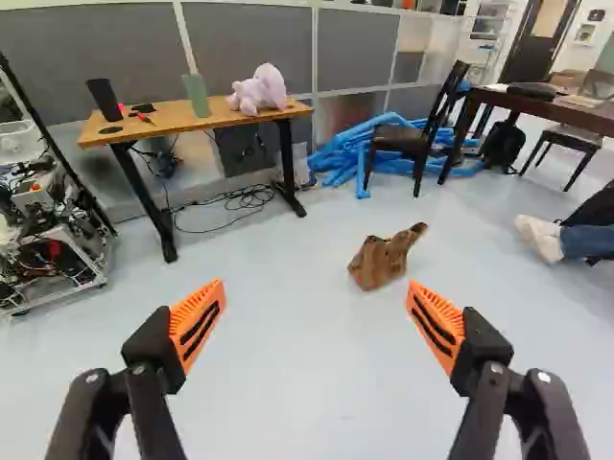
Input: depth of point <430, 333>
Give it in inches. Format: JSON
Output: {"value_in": 5.8}
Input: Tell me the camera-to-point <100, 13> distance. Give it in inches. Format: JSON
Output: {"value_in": 42.1}
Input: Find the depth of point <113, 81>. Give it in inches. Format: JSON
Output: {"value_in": 49.3}
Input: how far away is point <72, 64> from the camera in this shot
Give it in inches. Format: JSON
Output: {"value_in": 44.9}
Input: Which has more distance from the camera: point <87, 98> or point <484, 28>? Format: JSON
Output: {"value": "point <484, 28>"}
